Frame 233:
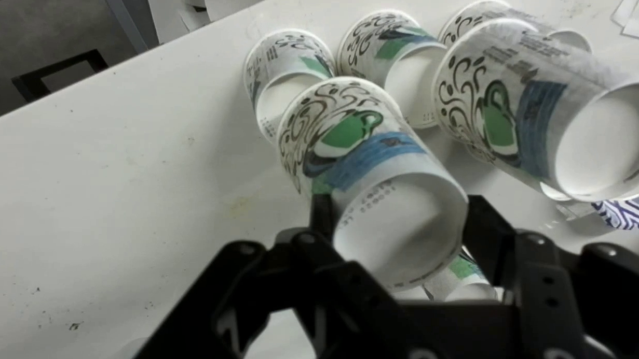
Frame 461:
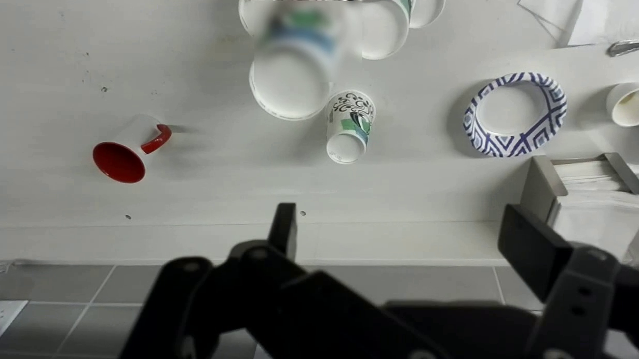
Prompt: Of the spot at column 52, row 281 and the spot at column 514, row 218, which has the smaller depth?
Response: the spot at column 514, row 218

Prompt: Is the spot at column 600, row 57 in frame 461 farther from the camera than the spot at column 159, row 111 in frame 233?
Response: yes

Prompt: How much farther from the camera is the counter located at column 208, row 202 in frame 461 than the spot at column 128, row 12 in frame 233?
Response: 24.7 centimetres

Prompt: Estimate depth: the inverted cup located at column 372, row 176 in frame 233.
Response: 15.1 centimetres

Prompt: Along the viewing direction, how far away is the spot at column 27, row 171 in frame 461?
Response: 83.9 centimetres

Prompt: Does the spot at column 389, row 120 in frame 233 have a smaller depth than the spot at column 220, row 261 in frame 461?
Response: yes

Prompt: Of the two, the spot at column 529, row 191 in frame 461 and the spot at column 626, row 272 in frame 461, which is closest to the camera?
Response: the spot at column 626, row 272 in frame 461

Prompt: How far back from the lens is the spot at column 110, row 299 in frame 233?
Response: 45.0 centimetres

